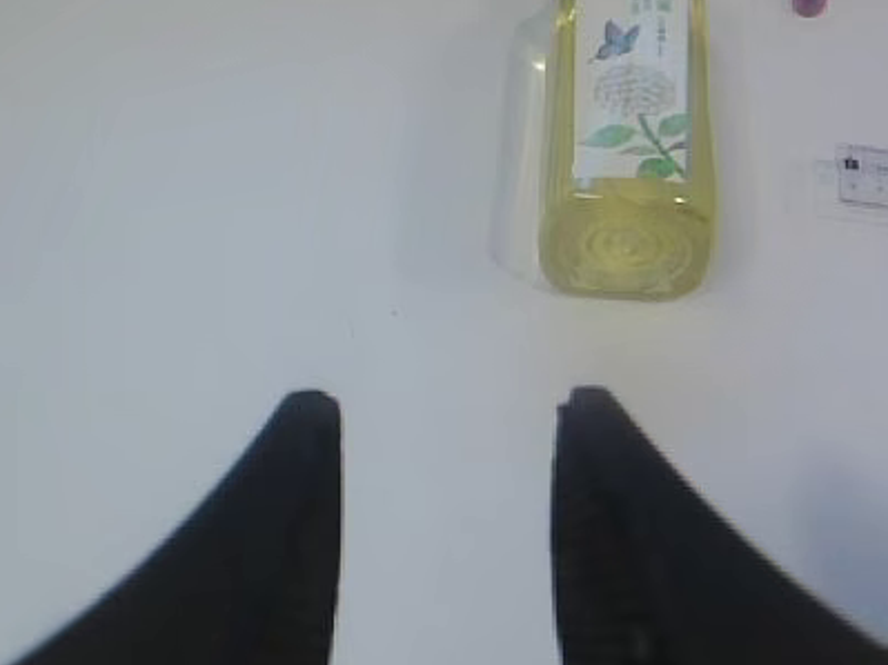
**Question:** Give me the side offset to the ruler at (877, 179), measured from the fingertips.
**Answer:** 17.4 cm to the right

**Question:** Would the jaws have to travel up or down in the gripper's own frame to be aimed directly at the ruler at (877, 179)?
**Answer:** Down

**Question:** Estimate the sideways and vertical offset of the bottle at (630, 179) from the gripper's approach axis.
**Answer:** 6.4 cm to the right, 5.8 cm down

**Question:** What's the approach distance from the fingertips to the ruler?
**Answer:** About 30.5 cm

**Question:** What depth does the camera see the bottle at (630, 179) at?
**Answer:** About 36.4 cm

